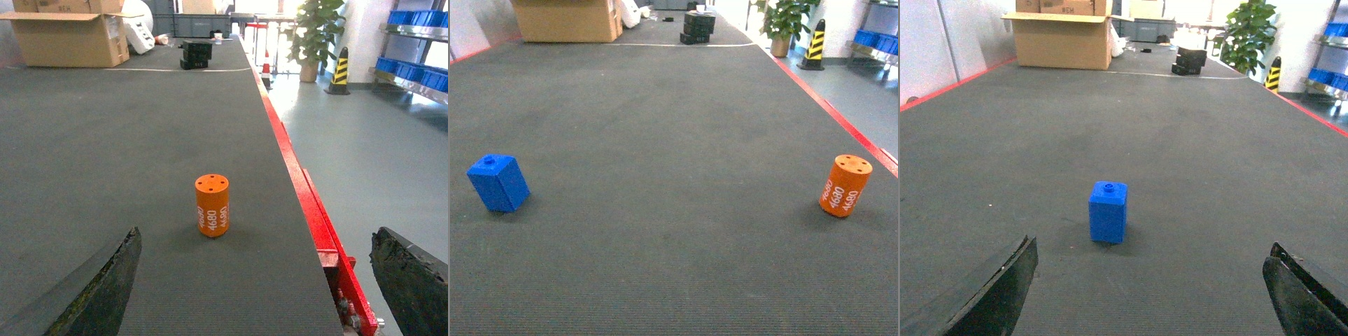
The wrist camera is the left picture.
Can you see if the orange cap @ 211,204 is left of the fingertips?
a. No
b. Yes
b
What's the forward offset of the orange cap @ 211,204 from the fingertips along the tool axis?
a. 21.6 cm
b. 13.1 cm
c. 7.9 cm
a
